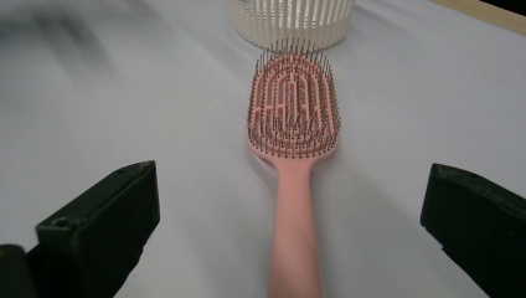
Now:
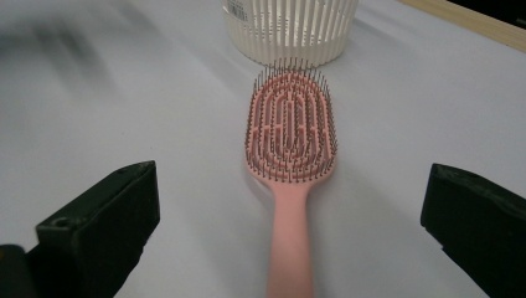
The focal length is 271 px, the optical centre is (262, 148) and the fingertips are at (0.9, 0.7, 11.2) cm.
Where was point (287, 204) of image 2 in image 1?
[291, 180]
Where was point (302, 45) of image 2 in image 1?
[303, 28]
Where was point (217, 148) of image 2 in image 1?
[219, 128]
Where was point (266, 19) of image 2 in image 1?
[267, 3]
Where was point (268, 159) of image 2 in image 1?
[271, 137]
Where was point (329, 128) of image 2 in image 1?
[331, 108]
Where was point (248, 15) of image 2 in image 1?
out of view
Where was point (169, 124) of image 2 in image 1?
[170, 107]
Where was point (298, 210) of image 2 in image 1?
[302, 187]
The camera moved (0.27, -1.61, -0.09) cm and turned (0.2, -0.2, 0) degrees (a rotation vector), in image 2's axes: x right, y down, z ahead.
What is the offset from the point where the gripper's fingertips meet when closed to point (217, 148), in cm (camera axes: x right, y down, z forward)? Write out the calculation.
In image 1: (219, 128)
Lens distortion: small
With the camera's turn undone = (219, 128) rotated by (-0.2, 0.2, 0) degrees = (220, 129)
Parallax in y = 129 - 148 = -19 px
Pixels from centre = 129 - 148 = -19 px
Depth = (focal length * move down - pixels from centre * move ahead) / parallax = (271 * (-1.61) - (-19) * (-0.09)) / (-19) = (-436.31 - 1.71) / (-19) = -438.02 / (-19) = 23.1 cm
Right of the camera = (x - centre x) * depth / focal length = (217 - 262) * 23.1 / 271 = -3.8 cm
Down from the camera = (y - centre y) * depth / focal length = (148 - 148) * 23.1 / 271 = 0.0 cm
Offset = (right, down, depth) - fingertips = (-3.8, 0.0, 23.1) - (0.9, 0.7, 11.2) = (-4.7, -0.7, 11.9) cm
Would the fingertips close on that exact spot? no
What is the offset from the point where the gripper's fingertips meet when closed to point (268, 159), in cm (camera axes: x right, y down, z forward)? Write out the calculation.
In image 1: (271, 137)
Lens distortion: small
With the camera's turn undone = (271, 137) rotated by (-0.2, 0.2, 0) degrees = (272, 138)
Parallax in y = 138 - 159 = -21 px
Pixels from centre = 138 - 148 = -10 px
Depth = (focal length * move down - pixels from centre * move ahead) / parallax = (271 * (-1.61) - (-10) * (-0.09)) / (-21) = (-436.31 - 0.9) / (-21) = -437.21 / (-21) = 20.8 cm
Right of the camera = (x - centre x) * depth / focal length = (268 - 262) * 20.8 / 271 = 0.5 cm
Down from the camera = (y - centre y) * depth / focal length = (159 - 148) * 20.8 / 271 = 0.8 cm
Offset = (right, down, depth) - fingertips = (0.5, 0.8, 20.8) - (0.9, 0.7, 11.2) = (-0.4, 0.1, 9.6) cm
Would the fingertips close on that exact spot? no
